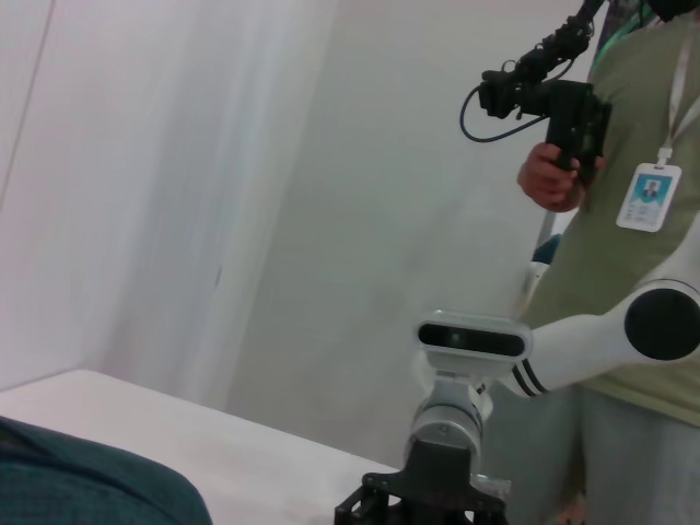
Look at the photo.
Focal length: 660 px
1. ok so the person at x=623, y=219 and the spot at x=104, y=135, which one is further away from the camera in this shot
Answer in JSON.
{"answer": "person at x=623, y=219"}
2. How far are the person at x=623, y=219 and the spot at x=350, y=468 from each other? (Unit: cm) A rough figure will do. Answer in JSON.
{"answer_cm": 49}
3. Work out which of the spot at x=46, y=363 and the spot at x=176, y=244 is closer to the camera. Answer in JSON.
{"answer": "spot at x=46, y=363"}
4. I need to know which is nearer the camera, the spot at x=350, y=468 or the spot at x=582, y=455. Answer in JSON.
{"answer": "spot at x=350, y=468"}
